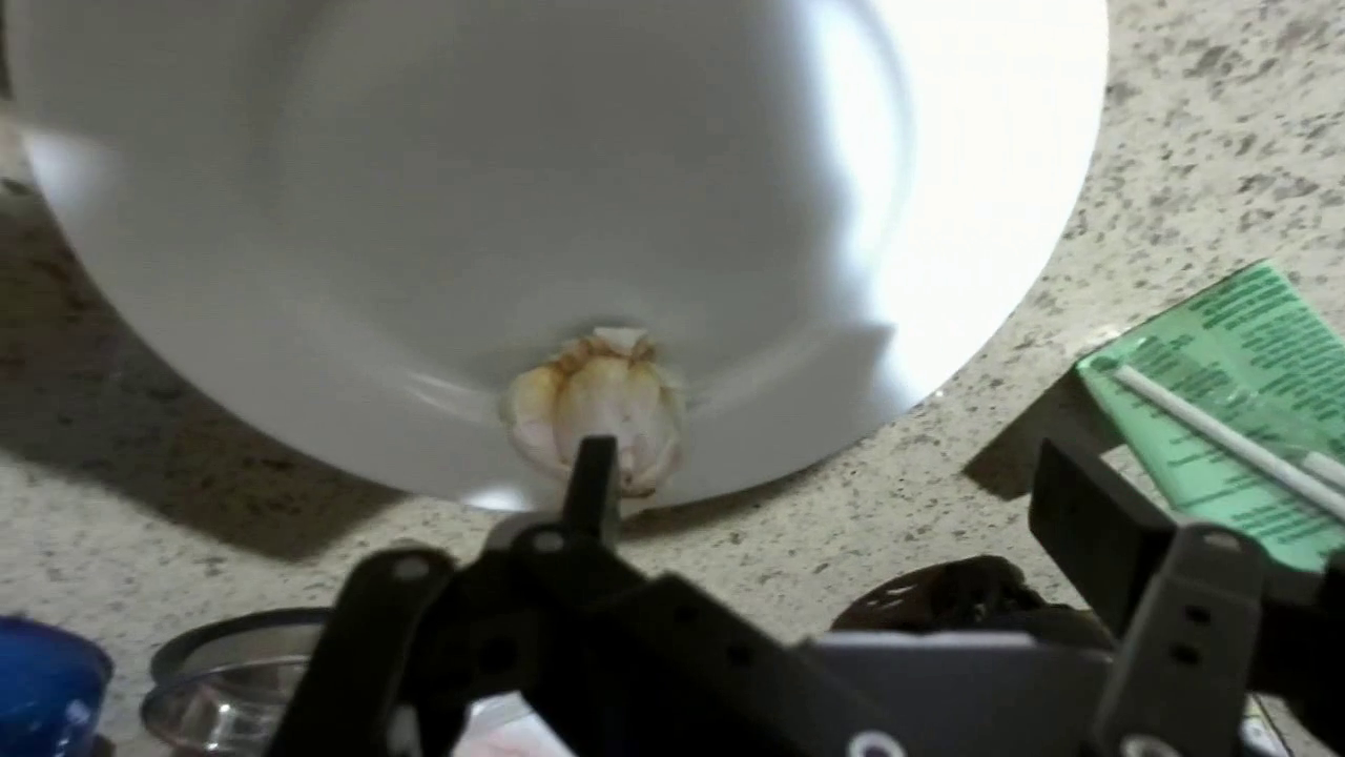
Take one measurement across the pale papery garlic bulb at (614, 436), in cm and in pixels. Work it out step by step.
True span ≈ 4.8 cm
Edges: (556, 352), (653, 493)
Span in the image = sqrt((653 - 556)^2 + (493 - 352)^2) = 171 px
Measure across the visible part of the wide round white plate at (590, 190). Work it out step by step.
True span ≈ 22.0 cm
Edges: (78, 257), (1049, 257)
Span in the image = 1049 - 78 = 971 px
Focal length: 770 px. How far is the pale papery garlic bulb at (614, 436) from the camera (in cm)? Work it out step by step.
Depth = focal length * true span / span in the image = 770 * 4.8 / 171 = 21.6 cm
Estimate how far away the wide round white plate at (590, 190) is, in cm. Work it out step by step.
Depth = focal length * true span / span in the image = 770 * 22.0 / 971 = 17.4 cm
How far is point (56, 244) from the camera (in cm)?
17.8
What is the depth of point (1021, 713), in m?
0.085
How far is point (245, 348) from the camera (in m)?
0.188
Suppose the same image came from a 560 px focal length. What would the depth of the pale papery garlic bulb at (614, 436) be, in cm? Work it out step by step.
Depth = focal length * true span / span in the image = 560 * 4.8 / 171 = 15.7 cm
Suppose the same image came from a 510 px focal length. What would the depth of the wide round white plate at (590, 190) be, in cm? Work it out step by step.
Depth = focal length * true span / span in the image = 510 * 22.0 / 971 = 11.6 cm
